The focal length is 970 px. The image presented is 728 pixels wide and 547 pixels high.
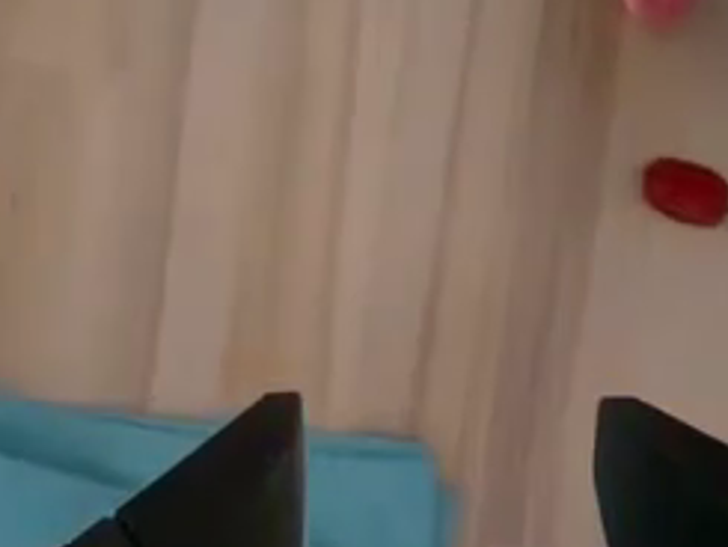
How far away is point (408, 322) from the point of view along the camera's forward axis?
32.7cm

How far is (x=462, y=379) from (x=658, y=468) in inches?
9.44

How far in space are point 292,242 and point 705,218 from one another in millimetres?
138

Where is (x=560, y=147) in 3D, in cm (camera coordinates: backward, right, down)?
(-32.9, 6.7, -4.3)

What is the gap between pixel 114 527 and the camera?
0.239 ft

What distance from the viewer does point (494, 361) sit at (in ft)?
1.07

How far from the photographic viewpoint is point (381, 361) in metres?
0.33

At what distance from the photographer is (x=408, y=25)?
13.01 inches

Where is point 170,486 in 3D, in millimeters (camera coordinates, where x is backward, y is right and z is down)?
(-81, -16, 18)

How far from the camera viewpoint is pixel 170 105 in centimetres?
33.0

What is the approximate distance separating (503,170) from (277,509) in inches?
10.06

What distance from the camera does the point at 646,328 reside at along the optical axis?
1.072ft

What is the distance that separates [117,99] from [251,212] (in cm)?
6.0

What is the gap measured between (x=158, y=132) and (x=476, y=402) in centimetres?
14.2

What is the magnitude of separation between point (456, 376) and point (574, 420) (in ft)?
0.14

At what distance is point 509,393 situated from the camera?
0.33 m

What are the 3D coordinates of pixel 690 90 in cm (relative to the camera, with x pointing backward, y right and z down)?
(-32.9, 11.2, -6.3)

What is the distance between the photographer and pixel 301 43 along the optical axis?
13.01 inches
